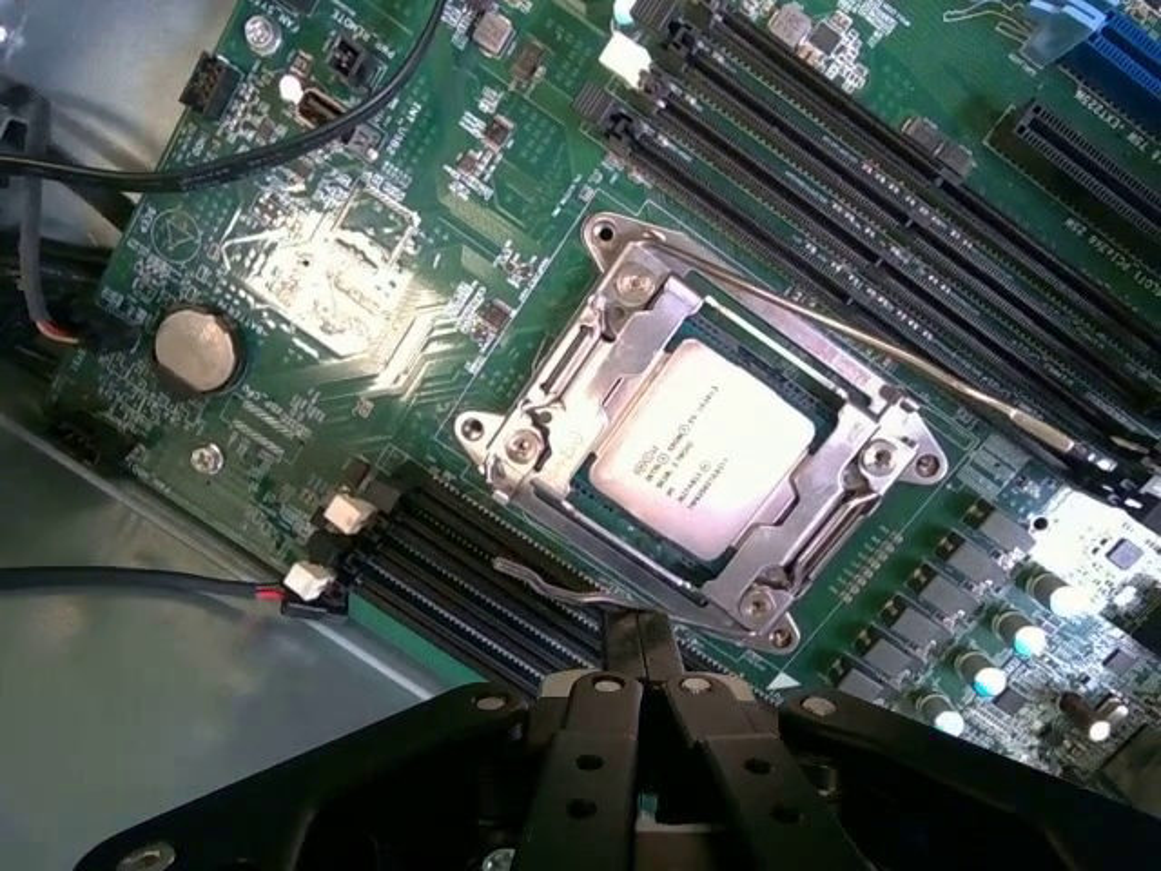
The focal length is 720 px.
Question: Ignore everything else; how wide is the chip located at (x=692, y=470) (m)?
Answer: 0.037 metres

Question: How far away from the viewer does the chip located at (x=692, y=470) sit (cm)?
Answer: 16.6 centimetres

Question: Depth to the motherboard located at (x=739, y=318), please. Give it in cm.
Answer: 16.0 centimetres

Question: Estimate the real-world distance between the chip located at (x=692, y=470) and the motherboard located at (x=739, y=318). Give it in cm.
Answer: 3.6 centimetres

